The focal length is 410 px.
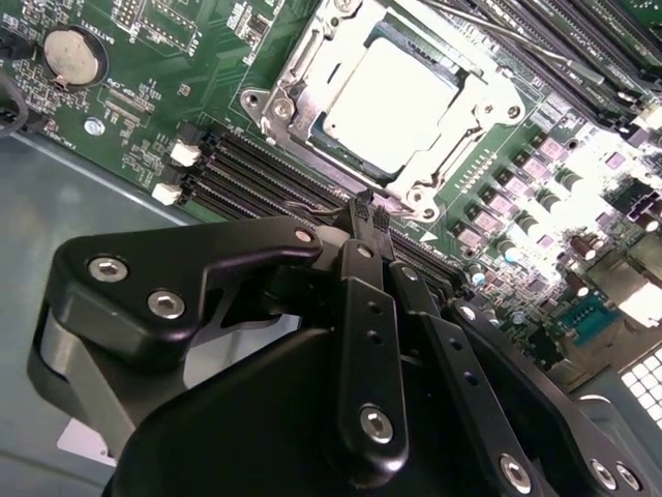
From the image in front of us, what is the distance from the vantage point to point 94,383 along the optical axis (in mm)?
68

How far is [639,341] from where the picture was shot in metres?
0.195

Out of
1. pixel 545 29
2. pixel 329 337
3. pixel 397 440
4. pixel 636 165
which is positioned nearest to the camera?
pixel 397 440

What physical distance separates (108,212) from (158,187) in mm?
36

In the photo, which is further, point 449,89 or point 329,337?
point 449,89

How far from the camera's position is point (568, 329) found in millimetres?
224

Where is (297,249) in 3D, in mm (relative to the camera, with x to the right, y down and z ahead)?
(-8, 1, 108)

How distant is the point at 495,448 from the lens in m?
0.070

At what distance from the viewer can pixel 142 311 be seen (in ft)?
0.227

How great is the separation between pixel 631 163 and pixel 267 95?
0.536 feet

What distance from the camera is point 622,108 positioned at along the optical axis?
163mm

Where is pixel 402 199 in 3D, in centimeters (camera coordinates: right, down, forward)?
(3.3, -2.1, 18.4)

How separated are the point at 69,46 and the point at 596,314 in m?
0.270

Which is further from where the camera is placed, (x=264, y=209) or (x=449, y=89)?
(x=264, y=209)

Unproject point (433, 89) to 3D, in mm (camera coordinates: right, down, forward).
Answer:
(41, -61, 160)

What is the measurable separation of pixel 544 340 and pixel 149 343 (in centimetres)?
21.7

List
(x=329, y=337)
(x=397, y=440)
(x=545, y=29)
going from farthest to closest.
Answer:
1. (x=545, y=29)
2. (x=329, y=337)
3. (x=397, y=440)

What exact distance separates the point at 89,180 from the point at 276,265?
0.123 meters

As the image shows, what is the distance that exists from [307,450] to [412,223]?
5.75 inches

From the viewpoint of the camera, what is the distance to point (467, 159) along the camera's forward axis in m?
0.181

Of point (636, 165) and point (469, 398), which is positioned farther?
point (636, 165)

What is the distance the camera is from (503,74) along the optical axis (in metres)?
0.162

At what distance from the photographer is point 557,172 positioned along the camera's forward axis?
0.184 metres
